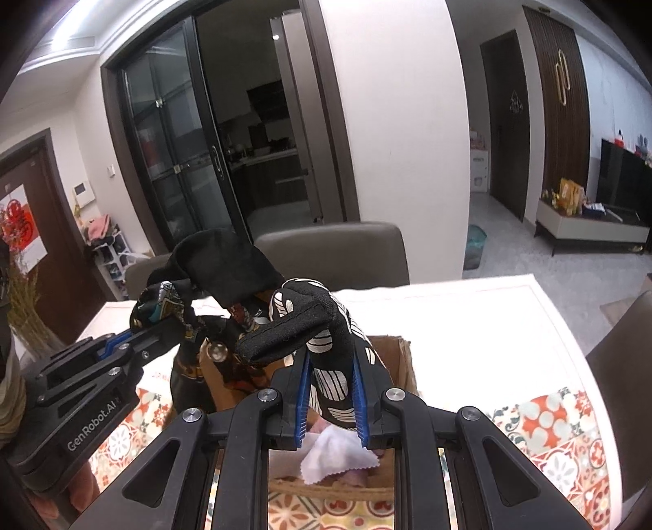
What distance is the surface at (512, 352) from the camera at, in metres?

0.328 metres

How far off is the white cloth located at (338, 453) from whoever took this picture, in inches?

8.9 inches

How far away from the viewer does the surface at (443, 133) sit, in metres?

0.936 metres

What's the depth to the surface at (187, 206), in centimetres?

147.7 centimetres

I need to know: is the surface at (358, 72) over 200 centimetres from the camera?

no

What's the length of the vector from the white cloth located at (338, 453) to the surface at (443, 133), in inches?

48.7 inches

